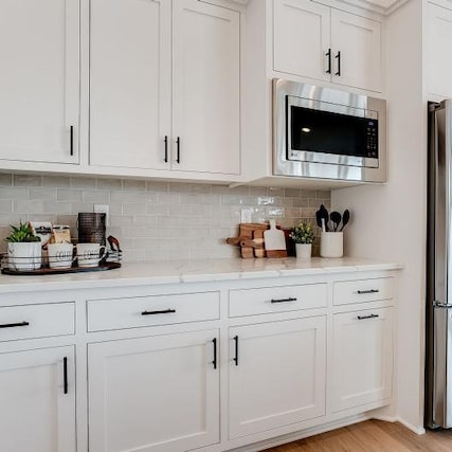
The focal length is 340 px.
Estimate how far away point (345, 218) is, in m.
2.34
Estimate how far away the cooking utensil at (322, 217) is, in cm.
240.0
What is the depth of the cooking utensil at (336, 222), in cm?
237.3
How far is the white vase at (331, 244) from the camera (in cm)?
229.1
